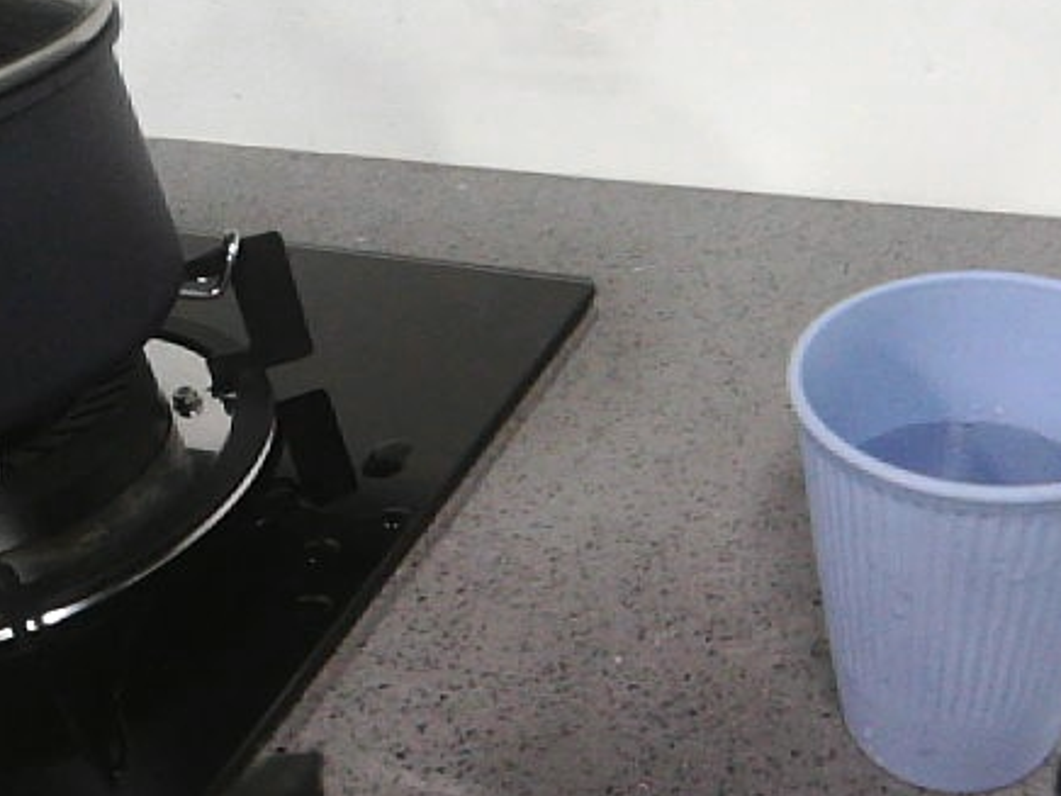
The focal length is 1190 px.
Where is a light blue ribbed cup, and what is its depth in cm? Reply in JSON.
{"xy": [972, 587], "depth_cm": 23.4}
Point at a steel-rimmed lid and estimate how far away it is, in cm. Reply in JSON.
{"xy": [3, 15], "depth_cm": 35.8}
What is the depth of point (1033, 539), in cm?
22.2
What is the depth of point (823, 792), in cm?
29.6
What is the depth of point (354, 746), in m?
0.316
